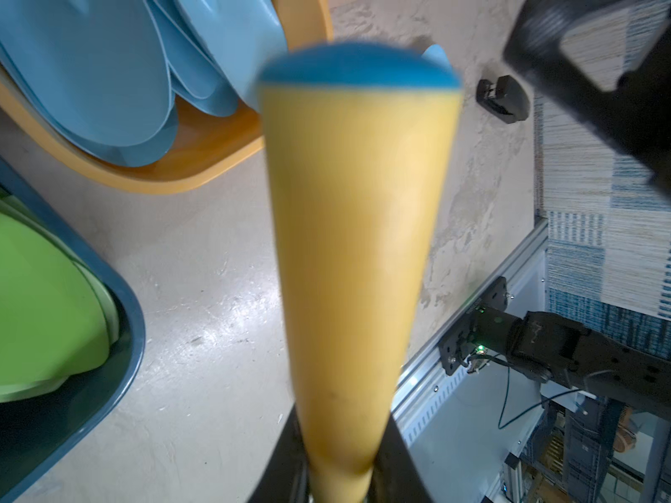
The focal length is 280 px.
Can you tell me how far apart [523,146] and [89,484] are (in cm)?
64.6

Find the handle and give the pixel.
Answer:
(347, 260)

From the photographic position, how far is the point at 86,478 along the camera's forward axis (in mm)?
203

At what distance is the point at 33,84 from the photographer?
0.396 ft

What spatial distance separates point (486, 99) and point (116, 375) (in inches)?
18.33

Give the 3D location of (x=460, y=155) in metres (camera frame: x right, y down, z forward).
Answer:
(0.171, -0.123, 0.374)

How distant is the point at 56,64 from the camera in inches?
5.10

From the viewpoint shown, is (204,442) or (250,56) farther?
(204,442)

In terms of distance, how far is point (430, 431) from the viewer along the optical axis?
45.4cm

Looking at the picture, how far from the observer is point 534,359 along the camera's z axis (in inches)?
15.55

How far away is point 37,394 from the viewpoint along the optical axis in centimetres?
15.2

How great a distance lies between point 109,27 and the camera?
124 millimetres

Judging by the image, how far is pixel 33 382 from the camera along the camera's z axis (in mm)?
149

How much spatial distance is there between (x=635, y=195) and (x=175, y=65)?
26.50 inches

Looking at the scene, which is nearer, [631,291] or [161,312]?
[161,312]

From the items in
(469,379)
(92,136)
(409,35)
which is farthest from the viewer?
(469,379)

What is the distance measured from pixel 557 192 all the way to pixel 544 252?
0.415 ft

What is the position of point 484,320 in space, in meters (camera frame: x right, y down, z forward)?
(0.249, 0.108, 0.463)
